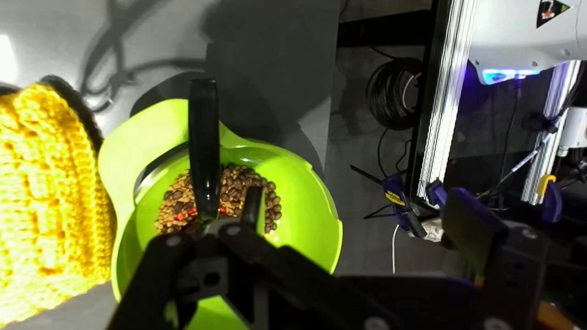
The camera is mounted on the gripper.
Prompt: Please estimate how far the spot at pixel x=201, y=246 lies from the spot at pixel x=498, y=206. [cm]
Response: It's about 79.6 centimeters.

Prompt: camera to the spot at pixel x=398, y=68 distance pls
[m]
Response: Estimated at 0.692 meters.

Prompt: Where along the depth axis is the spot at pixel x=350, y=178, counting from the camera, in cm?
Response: Estimated at 154.7 centimeters.

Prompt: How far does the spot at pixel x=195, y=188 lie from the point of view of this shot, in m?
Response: 0.251 meters.

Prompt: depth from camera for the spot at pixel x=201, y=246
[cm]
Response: Roughly 11.4 centimeters.

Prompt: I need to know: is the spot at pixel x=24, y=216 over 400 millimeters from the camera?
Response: No

